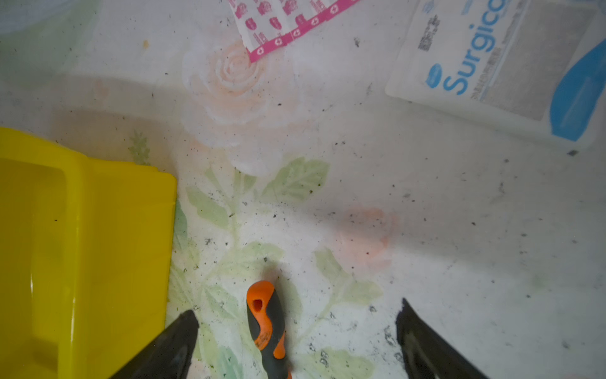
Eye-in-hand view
Input: how much further does the gripper need to advance to be level with the handle seen at x=264, y=308
Give it in inches. Format: JSON
Output: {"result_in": 1.4}
Input: quick check: the pink-patterned packet seen at x=272, y=22 left or right of the tool tip
Format: JSON
Output: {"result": "left"}
Input: How far left/right must the TCP travel to sit in line with the handle seen at x=264, y=308? Give it in inches. Format: JSON Count left as positive.
Output: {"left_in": 0.8}
Input: Based on the wrist camera, what up or down move of the end effector aligns it with the pink-patterned packet seen at x=272, y=22? Give it in inches. Format: JSON Count down as positive.
Output: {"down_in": -4.9}
